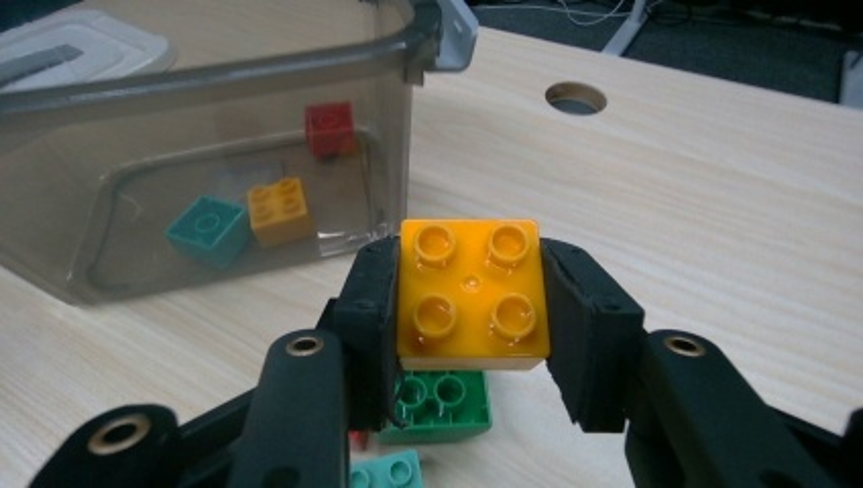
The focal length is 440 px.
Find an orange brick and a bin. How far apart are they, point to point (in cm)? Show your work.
Orange brick: pixel (473, 293), depth ~ 9.5 cm
Bin: pixel (60, 96), depth ~ 13.7 cm
Offset across the image ~ 13.7 cm
Depth offset = 13.7 - 9.5 = 4.2 cm
Total distance = sqrt(offset across the image**2 + depth offset**2) = sqrt(13.7**2 + 4.2**2) = 14.3 cm
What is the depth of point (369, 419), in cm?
7.6
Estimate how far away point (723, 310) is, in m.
0.23
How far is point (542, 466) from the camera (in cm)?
18.7
